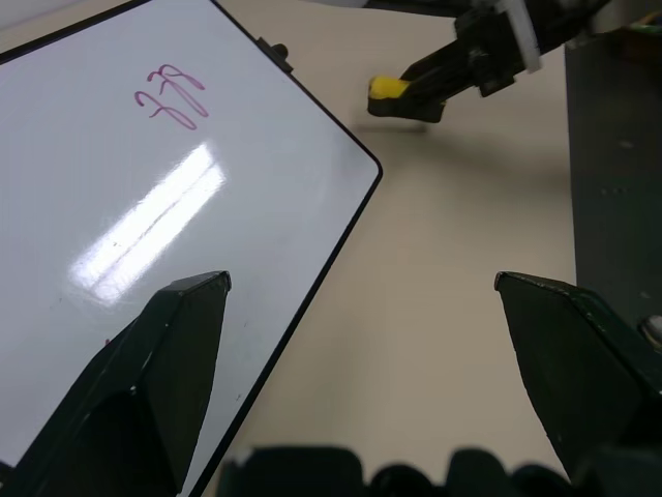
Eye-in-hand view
**How far off is the point at (x=555, y=264) from whoever took this picture?**
0.287 metres

**The point at (x=84, y=175) — depth?**
0.185 metres

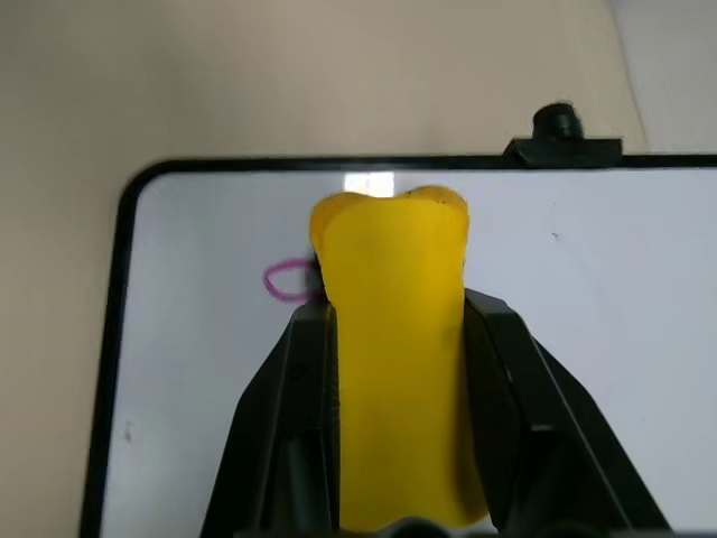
**How far off is the point at (x=301, y=344) from whoever took this picture?**
0.077 metres

**The point at (x=461, y=246) — depth?**
0.099 metres

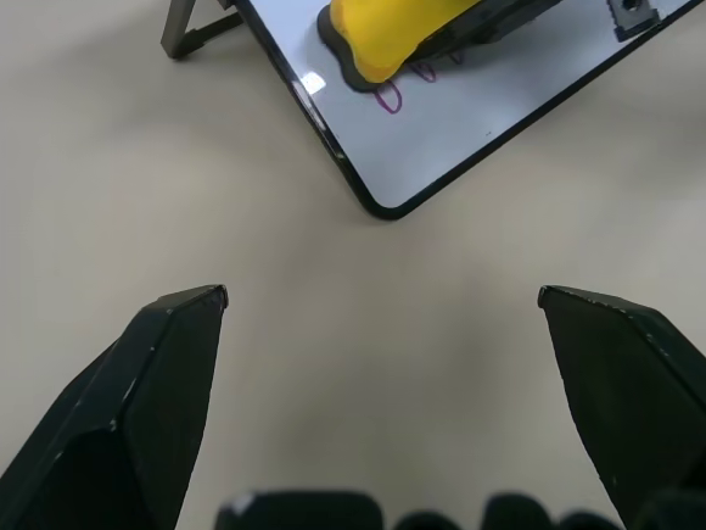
**How far off is the point at (x=589, y=423) from whoever took this picture?**
0.084 metres

**The point at (x=191, y=37) — depth?**
0.212 metres

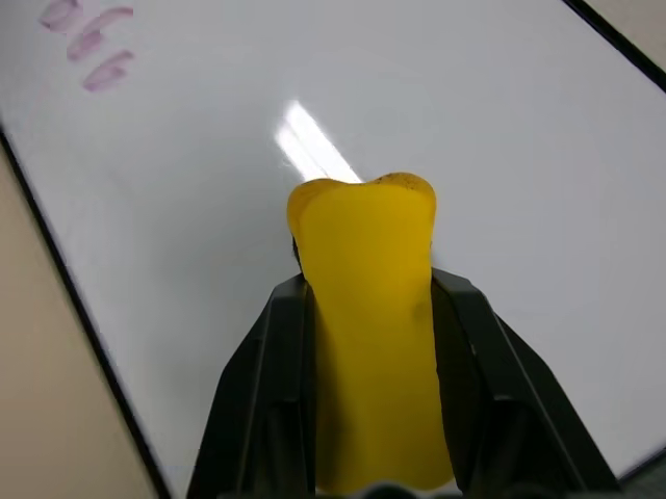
**How far off is the point at (x=420, y=395) from whoever took this picture?**
0.083 metres

**The point at (x=135, y=430) — depth?**
0.137 metres

